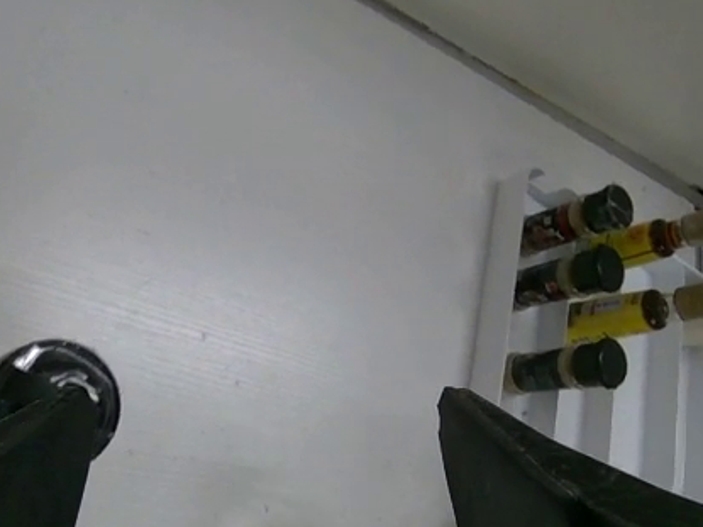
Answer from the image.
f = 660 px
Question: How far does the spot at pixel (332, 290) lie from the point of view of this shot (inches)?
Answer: 20.7 inches.

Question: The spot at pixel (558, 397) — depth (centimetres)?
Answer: 61.3 centimetres.

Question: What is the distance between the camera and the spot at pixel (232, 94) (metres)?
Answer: 0.510 metres.

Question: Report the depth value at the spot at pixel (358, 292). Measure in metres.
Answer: 0.539 metres.

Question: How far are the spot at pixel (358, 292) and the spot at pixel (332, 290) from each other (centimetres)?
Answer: 2.5 centimetres.

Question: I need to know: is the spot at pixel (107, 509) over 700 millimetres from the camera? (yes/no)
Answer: No.

